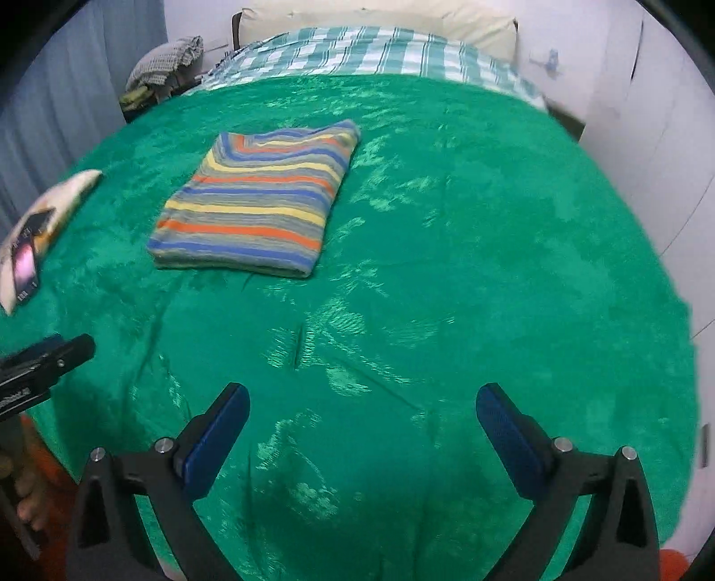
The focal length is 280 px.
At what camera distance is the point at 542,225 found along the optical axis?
0.874 feet

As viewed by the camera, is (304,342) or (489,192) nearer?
(304,342)

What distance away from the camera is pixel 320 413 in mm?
162

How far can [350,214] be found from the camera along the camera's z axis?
258 mm

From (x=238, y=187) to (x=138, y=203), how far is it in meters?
0.181

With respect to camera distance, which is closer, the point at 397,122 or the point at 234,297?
the point at 234,297

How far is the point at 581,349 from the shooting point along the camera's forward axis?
0.190 meters

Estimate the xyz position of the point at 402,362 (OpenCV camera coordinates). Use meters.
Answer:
(0.028, 0.040, 0.183)

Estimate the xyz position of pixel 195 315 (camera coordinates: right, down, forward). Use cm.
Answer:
(-13.2, 0.9, 18.9)

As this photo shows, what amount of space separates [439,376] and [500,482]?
9.1 centimetres

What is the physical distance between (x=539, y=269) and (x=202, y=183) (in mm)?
389

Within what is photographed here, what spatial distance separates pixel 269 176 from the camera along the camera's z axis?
274 millimetres

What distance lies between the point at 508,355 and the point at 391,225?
155 mm

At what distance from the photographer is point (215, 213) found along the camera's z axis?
24.1 cm

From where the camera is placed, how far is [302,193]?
0.255m

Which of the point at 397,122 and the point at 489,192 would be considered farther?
the point at 397,122

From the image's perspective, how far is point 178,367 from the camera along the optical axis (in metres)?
0.166
